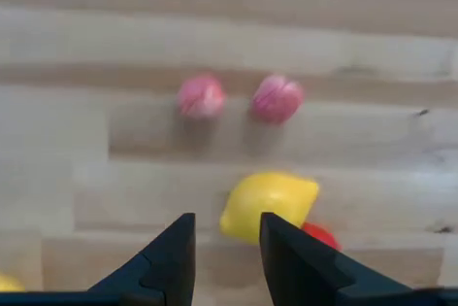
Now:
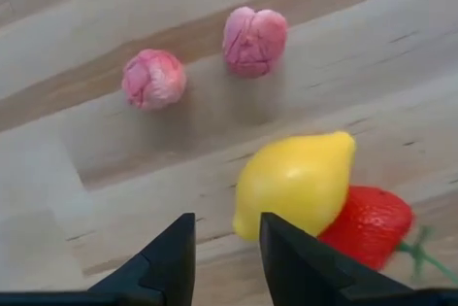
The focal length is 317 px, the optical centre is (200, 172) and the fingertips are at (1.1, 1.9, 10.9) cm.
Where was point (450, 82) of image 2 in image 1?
[385, 174]
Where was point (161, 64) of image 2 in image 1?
[213, 89]
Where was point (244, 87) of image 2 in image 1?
[256, 128]
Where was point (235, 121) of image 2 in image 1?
[241, 149]
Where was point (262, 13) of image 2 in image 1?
[291, 84]
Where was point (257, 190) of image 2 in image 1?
[245, 203]
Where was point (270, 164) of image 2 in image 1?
[259, 187]
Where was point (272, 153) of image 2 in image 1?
[265, 178]
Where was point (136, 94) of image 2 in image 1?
[187, 103]
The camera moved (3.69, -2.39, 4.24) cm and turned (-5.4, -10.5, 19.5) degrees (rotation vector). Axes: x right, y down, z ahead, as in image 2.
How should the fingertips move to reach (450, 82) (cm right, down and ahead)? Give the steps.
Same point in image 1: (385, 174)
Lens distortion: small, but the parallax is too slight for a reliable depth
Estimated depth ≈ 15.0 cm
Right of the camera ≈ 12.0 cm
Down from the camera ≈ -4.3 cm
Offset = (right, down, depth) − fingertips = (12.0, -4.3, 15.0) − (1.1, 1.9, 10.9) = (10.9, -6.2, 4.1) cm
If I closed now, would that point be between the fingertips? no
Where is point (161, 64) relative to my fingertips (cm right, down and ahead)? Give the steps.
Same point in image 1: (213, 89)
Lens distortion: small
Corrected for the turn = (213, 89) rotated by (5.4, 10.5, -19.5) degrees = (237, 45)
Shift in x = 237 − 161 = 76 px
Pixels from centre = 237 − 200 = 37 px
Depth = (focal length × move right − pixels from centre × move ahead) ÷ shift = (317 × 3.69 − 37 × 4.24) ÷ 76 = (1169.73 − 156.88) ÷ 76 = 1012.85 ÷ 76 = 13.3 cm
Right of the camera = (x − centre x) × depth ÷ focal length = (161 − 200) × 13.3 ÷ 317 = -1.6 cm
Down from the camera = (y − centre y) × depth ÷ focal length = (64 − 172) × 13.3 ÷ 317 = -4.5 cm
Offset = (right, down, depth) − fingertips = (-1.6, -4.5, 13.3) − (1.1, 1.9, 10.9) = (-2.7, -6.4, 2.4) cm
If I closed now, would that point be between the fingertips? no
